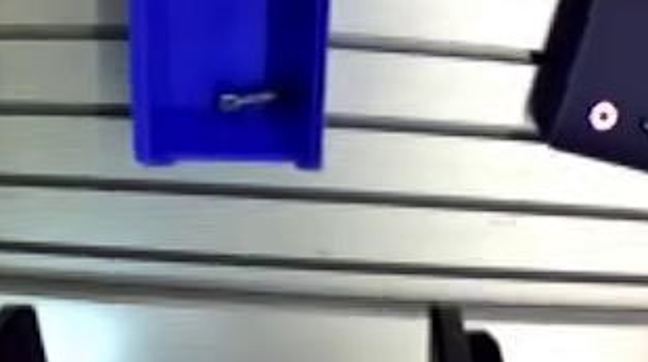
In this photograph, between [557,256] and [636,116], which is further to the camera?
[557,256]

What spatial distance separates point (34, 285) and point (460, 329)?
1.459 feet

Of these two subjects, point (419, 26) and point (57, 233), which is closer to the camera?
point (419, 26)

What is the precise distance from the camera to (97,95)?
486 millimetres

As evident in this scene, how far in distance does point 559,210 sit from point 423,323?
11.8cm

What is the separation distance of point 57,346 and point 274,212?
0.19 meters

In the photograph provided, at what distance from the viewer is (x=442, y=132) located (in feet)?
1.63

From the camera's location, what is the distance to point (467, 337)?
0.15 meters

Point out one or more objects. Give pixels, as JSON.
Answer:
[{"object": "small ring", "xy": [594, 116]}]

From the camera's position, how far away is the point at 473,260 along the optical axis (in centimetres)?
52.5

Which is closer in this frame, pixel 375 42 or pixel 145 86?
pixel 145 86

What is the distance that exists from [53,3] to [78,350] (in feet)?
0.79

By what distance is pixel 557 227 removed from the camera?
516 mm

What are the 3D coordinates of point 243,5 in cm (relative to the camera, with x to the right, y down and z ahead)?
(-4.8, -10.3, 46.2)

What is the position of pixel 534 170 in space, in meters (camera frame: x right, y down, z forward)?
(0.134, -0.007, 0.502)

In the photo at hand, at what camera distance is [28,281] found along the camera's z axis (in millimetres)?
531

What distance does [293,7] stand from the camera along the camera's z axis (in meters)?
0.46

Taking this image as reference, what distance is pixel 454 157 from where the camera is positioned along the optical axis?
49.9 cm
